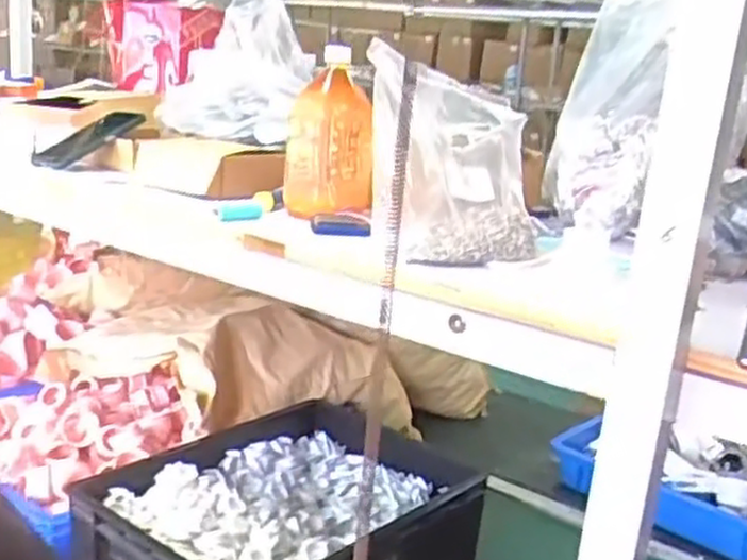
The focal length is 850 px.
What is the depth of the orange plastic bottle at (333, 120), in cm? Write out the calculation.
Edge pixels: (329, 43), (329, 214)
Real span ≈ 19.8 cm
Span in pixels = 214 − 43 = 171 px
Depth = focal length × real span ÷ span in pixels = 850 × 19.8 ÷ 171 = 98.4 cm
